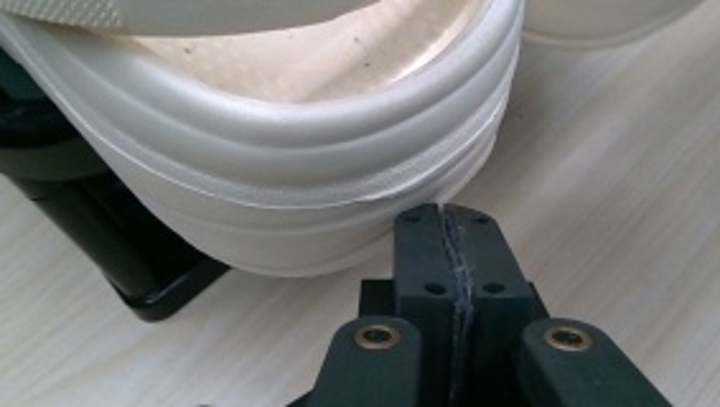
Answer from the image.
Input: Depth check: which is nearer the camera, point column 276, row 370 or point column 189, row 108?
Output: I'd say point column 189, row 108.
Input: Report the point-to-point distance between point column 576, row 316 and point column 276, row 370. [centimeters]
Output: About 11.6 cm apart.
Input: Say the depth of point column 571, row 311. [centimeters]
Output: Close to 20.3 cm.
Input: How much is the distance from point column 571, row 311 to point column 189, row 108 (centimeters)?
Output: Roughly 16.9 cm.
